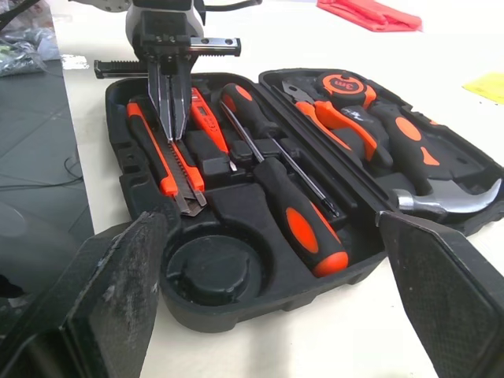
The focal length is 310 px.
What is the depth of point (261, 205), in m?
0.199
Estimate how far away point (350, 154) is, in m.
0.250
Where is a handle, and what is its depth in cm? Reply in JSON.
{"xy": [313, 239], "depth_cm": 17.7}
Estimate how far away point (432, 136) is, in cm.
29.5
